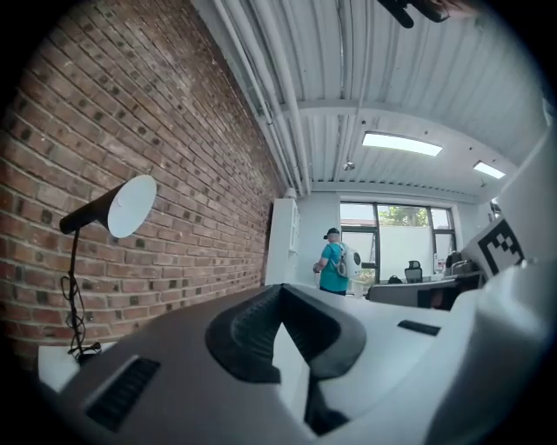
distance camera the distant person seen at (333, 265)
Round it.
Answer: The depth at the distant person seen at (333, 265) is 1.7 m.
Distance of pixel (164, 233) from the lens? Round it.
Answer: Pixel (164, 233) is at a depth of 0.5 m.
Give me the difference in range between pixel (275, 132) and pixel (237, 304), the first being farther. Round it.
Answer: With pixel (237, 304) set to zero depth, pixel (275, 132) sits at 1.3 m.
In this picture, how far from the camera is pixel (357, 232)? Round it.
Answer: Pixel (357, 232) appears at a camera distance of 2.7 m.
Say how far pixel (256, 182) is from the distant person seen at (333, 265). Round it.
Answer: The real-world distance between pixel (256, 182) and the distant person seen at (333, 265) is approximately 1.5 m.
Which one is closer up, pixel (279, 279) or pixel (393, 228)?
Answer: Pixel (279, 279) and pixel (393, 228) differ in depth, and the closer of them is pixel (279, 279).
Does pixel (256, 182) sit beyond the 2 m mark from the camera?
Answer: no
